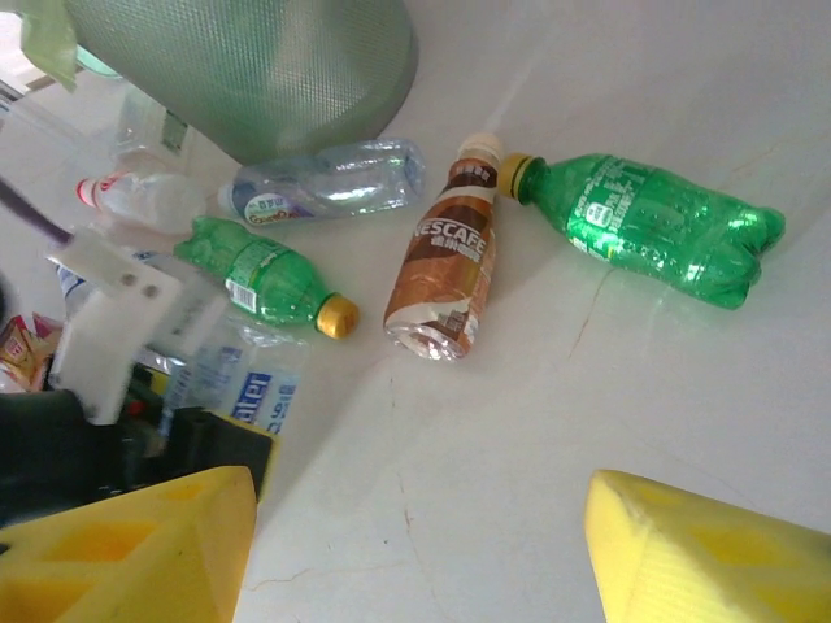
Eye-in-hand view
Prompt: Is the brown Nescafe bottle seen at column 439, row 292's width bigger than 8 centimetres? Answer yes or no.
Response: No.

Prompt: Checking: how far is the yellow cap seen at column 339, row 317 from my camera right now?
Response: Roughly 36.2 centimetres.

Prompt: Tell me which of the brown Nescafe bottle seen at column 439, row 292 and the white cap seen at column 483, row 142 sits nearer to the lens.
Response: The brown Nescafe bottle.

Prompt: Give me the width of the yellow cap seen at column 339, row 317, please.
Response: Roughly 2.9 centimetres.

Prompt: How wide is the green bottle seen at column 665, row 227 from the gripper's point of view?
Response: Roughly 5.7 centimetres.

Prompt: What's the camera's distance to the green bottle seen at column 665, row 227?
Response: Roughly 26.6 centimetres.

